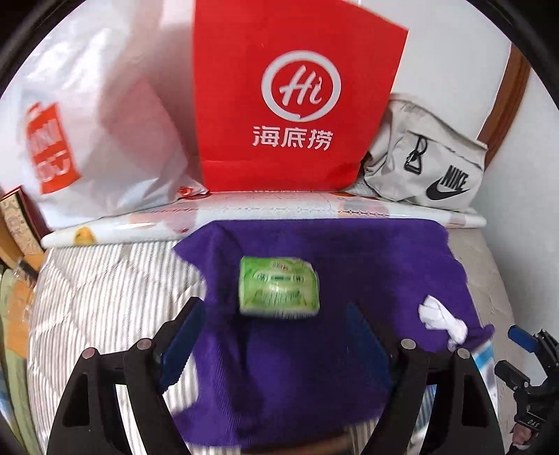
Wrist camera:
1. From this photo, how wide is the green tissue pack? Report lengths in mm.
73
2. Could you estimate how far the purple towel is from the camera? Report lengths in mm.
163
